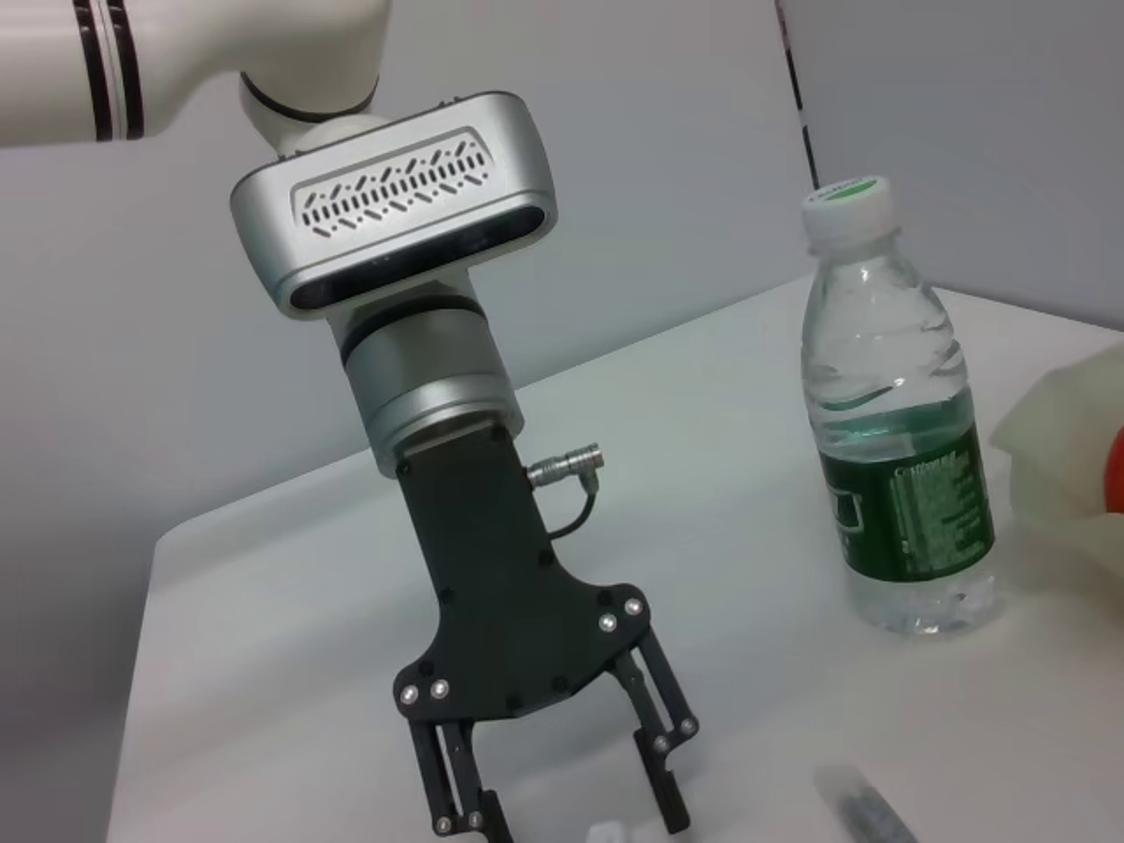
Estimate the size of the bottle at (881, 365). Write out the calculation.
Actual size: about 17.9 cm
Edge pixels: (845, 181), (935, 632)
Size in pixels = sqrt((935 - 845)^2 + (632 - 181)^2) = 460 px
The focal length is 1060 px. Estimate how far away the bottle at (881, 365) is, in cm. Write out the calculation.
Distance from the camera = focal length * actual size / size in pixels = 1060 * 17.9 / 460 = 41.2 cm
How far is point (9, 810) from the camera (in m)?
0.861
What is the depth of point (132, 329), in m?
0.786
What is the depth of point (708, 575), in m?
0.517
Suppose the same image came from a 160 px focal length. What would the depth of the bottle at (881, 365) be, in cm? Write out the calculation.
Distance from the camera = focal length * actual size / size in pixels = 160 * 17.9 / 460 = 6.2 cm
